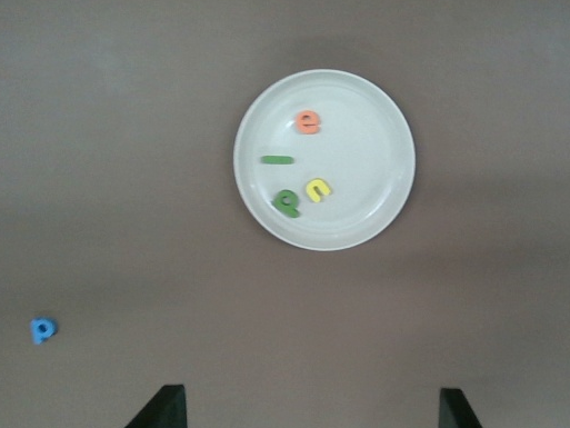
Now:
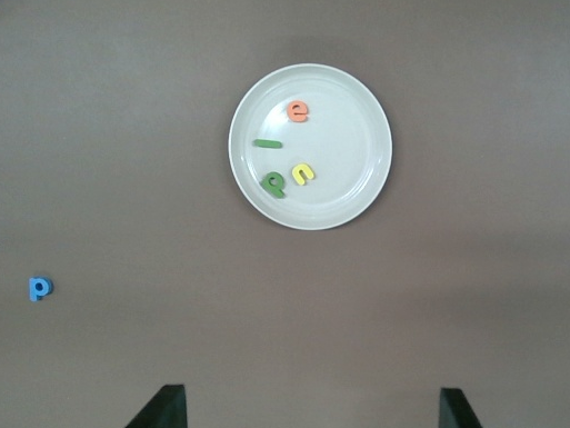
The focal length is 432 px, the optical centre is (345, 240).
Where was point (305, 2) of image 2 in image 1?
out of view
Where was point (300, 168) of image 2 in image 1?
[314, 184]
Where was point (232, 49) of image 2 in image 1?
[230, 57]
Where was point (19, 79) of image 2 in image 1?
out of view
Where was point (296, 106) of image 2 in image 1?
[305, 116]
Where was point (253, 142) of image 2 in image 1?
[261, 159]
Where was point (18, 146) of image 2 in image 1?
[1, 181]
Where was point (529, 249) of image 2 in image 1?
[564, 252]
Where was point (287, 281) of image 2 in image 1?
[307, 304]
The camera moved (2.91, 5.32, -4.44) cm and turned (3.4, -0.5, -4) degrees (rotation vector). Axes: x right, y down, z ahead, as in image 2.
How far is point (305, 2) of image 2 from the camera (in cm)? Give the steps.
Match in image 1: out of view, so can't triangulate
Depth: about 50.6 cm
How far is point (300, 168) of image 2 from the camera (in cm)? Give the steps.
Match in image 1: (314, 184)
Lens distortion: small
Without the rotation = (314, 184) rotated by (-3.4, 0.5, 4) degrees = (321, 208)
Disparity in y = 208 - 168 = 40 px
Pixels from centre = 208 - 240 = -32 px
Depth = (focal length * move down - pixels from centre * move ahead) / disparity = (432 * 5.32 - (-32) * (-4.44)) / 40 = (2298.24 - 142.08) / 40 = 2156.16 / 40 = 53.9 cm
